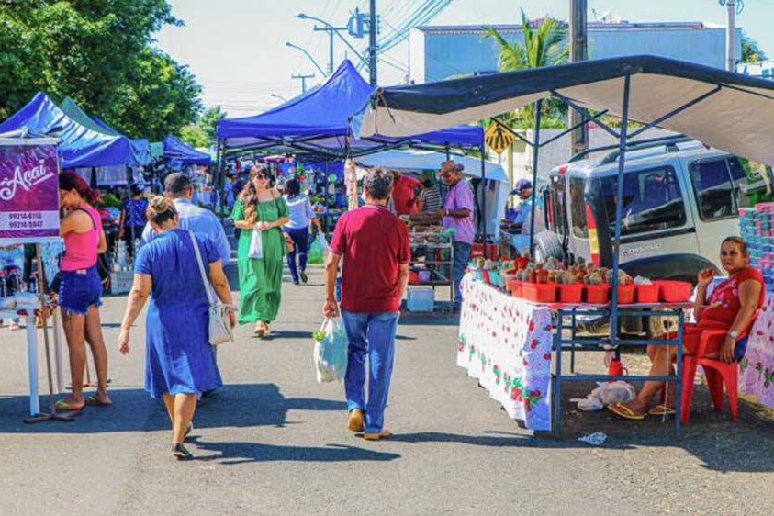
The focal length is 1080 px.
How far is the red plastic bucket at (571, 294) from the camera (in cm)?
741.4
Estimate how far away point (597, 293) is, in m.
7.461
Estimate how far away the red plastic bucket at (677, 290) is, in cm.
753.1
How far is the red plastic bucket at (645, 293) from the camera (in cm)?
752.7
